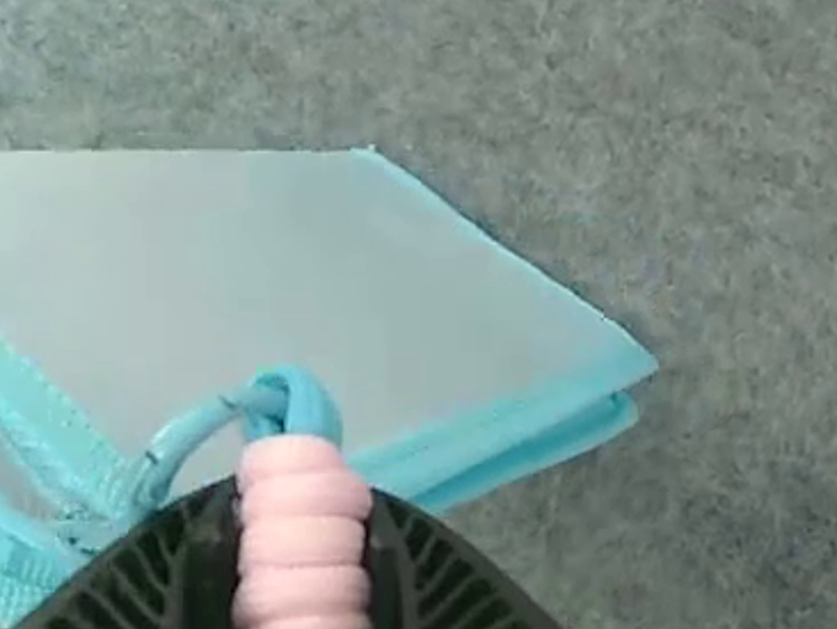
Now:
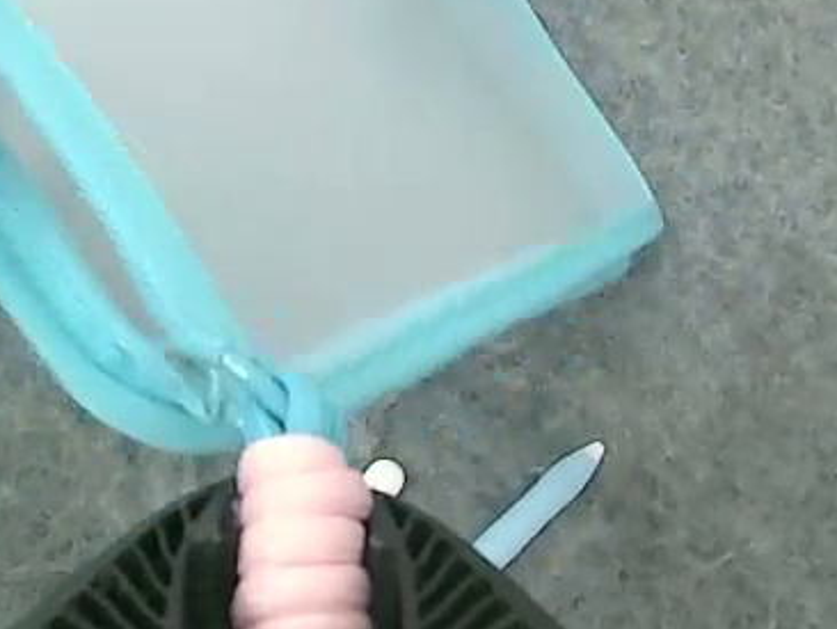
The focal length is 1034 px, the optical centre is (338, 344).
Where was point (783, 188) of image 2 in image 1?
[785, 411]
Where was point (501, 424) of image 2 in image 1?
out of view
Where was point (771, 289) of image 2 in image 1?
[785, 518]
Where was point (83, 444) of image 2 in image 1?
out of view
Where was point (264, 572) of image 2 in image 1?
moved
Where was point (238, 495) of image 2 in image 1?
on the gripper
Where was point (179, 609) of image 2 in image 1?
on the gripper
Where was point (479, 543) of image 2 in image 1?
out of view
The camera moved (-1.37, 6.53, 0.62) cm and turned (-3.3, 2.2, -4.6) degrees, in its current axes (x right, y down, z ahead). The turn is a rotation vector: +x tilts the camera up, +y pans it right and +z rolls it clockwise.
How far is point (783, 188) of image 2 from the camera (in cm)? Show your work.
Match in image 1: (785, 411)
Lens distortion: small
Without the rotation = (785, 411) rotated by (3.3, -2.2, 4.6) degrees = (733, 384)
Parallax in y = 384 - 188 = 196 px
Pixels from centre = 384 - 344 = 40 px
Depth = (focal length × move down - pixels from centre × move ahead) / parallax = (1034 × 6.53 - 40 × 0.62) / 196 = (6752.02 - 24.8) / 196 = 6727.22 / 196 = 34.3 cm
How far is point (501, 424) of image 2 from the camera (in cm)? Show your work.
Match in image 1: out of view, so can't triangulate
Depth by eye ≈ 31.8 cm
